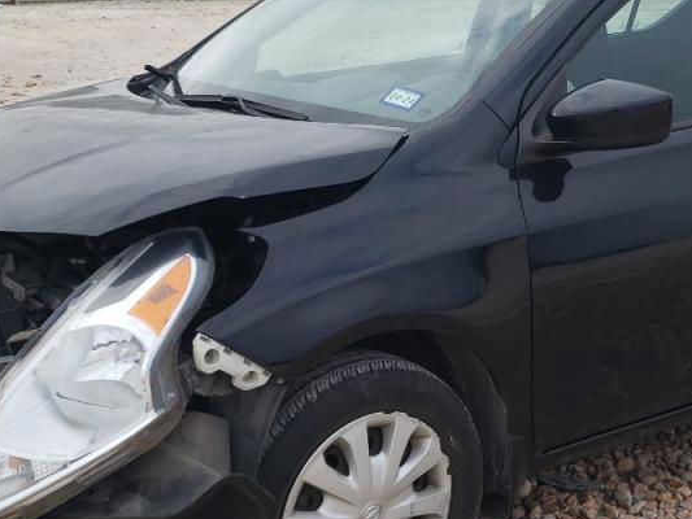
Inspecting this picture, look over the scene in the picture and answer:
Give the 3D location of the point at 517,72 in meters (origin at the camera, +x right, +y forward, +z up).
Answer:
(0.44, 3.42, 0.48)

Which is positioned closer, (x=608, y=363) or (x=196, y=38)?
(x=608, y=363)

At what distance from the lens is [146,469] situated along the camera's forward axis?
115 inches

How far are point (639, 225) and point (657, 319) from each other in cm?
28

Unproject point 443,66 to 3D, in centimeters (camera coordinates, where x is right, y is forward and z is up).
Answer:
(26, 361, 52)

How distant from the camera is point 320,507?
10.1 feet

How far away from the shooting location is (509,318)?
330 centimetres

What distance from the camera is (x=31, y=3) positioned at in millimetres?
25207

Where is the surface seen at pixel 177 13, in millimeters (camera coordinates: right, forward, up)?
(-2916, 23639, 4289)

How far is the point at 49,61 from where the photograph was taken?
15.9 metres

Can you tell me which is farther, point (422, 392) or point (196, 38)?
point (196, 38)

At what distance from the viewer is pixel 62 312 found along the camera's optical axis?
9.85ft

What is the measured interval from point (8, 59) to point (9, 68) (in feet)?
3.14

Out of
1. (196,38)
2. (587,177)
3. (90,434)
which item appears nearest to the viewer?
(90,434)

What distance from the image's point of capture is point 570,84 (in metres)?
3.47

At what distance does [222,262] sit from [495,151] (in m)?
0.75

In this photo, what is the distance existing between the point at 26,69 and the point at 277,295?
1285cm

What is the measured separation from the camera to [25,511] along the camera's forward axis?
2.78m

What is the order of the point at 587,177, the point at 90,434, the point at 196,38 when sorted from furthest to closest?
the point at 196,38, the point at 587,177, the point at 90,434

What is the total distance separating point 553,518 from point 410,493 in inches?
35.7

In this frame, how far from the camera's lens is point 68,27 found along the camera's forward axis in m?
20.2

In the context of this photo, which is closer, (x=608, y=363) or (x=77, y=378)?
(x=77, y=378)

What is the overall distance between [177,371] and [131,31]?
17559 millimetres
